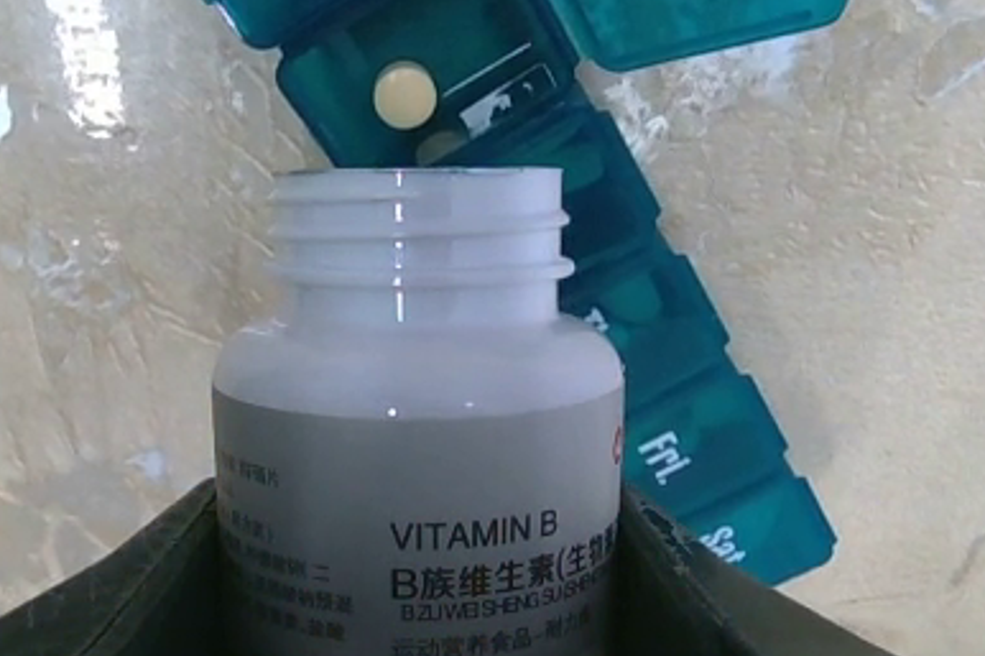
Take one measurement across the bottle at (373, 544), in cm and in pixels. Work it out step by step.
Actual span ~ 4.5 cm
Endpoints: (225, 544), (613, 544)
Span in pixels = 613 - 225 = 388 px
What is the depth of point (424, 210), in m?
0.104
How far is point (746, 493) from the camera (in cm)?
19.2
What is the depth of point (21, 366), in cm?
19.5
